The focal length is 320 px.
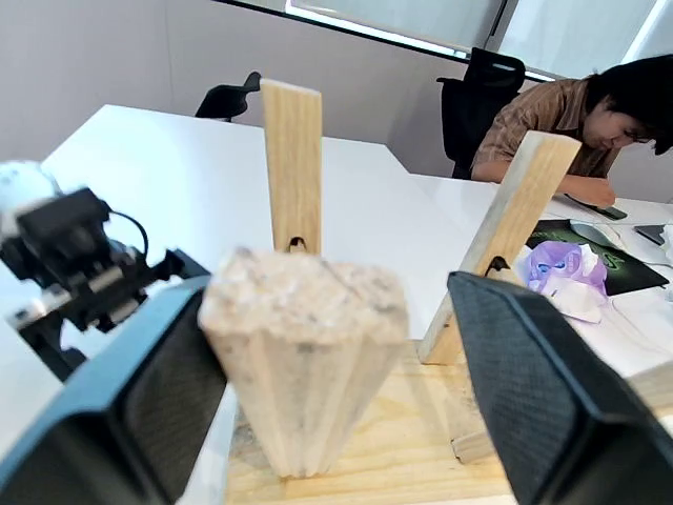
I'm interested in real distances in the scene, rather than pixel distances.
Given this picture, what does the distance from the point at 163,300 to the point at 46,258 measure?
175 millimetres

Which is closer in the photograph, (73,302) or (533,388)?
(533,388)

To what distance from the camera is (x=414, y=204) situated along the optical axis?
0.683m

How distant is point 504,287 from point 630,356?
51.8cm

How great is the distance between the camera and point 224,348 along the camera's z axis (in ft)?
0.233

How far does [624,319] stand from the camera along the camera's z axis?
0.501 m

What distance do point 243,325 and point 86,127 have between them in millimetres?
820

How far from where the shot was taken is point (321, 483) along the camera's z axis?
0.711ft

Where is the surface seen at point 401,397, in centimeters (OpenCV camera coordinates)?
(5.3, 11.4, 28.1)

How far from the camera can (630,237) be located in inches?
31.54

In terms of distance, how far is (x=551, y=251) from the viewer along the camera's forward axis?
0.513 meters

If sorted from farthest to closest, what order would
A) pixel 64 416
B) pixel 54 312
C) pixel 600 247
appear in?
pixel 600 247, pixel 54 312, pixel 64 416

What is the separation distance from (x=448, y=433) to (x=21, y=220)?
324 millimetres

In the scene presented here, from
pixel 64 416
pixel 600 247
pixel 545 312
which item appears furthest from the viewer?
pixel 600 247

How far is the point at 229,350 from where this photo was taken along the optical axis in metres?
0.071

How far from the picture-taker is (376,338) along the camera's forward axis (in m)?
0.074

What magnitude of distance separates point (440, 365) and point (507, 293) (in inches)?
10.61

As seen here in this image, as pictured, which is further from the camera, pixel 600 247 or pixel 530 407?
pixel 600 247

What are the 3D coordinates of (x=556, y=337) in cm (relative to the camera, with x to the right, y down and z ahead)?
(4.0, 1.3, 6.0)

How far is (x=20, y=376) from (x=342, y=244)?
0.381m

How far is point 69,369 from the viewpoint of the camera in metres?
0.182

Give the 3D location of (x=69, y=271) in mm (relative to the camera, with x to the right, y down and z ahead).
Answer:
(-164, 2, 193)

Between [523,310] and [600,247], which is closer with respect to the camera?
[523,310]
